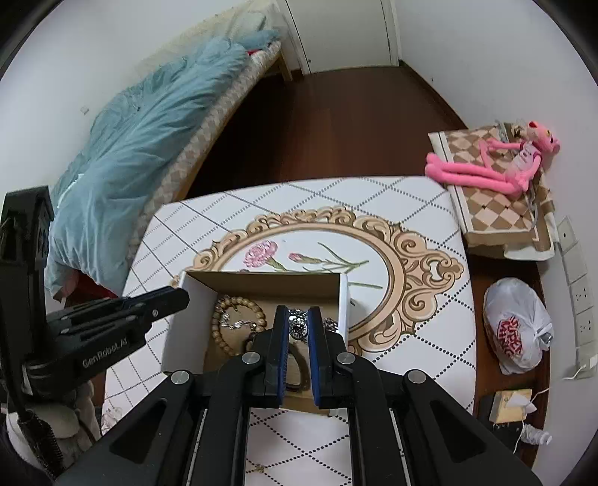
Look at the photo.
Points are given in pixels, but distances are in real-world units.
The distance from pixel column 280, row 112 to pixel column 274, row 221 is 55.4 inches.
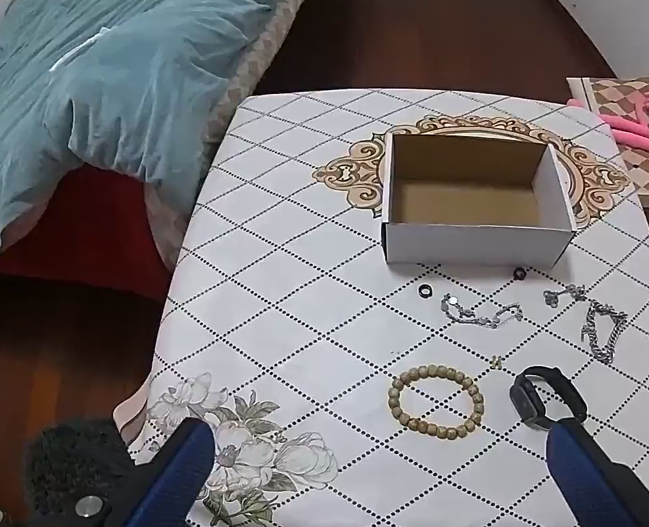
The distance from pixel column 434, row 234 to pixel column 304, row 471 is 9.4 inches.
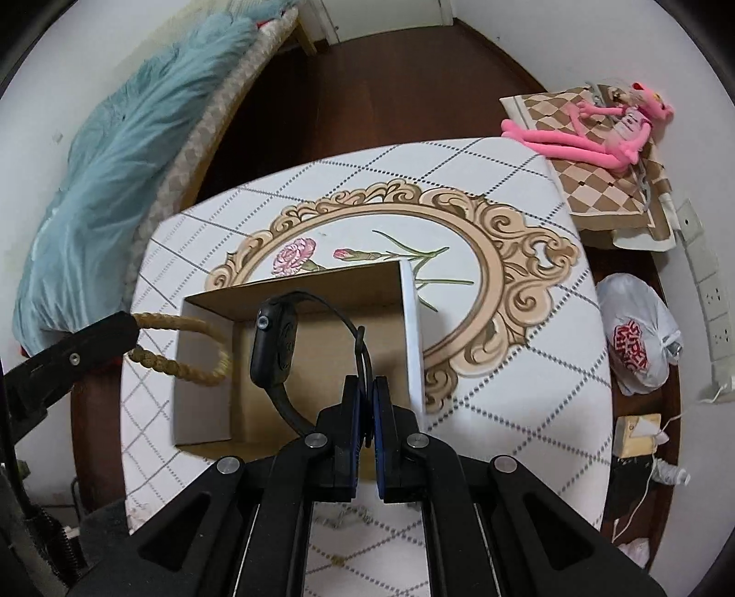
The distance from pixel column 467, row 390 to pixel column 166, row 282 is 14.7 inches.
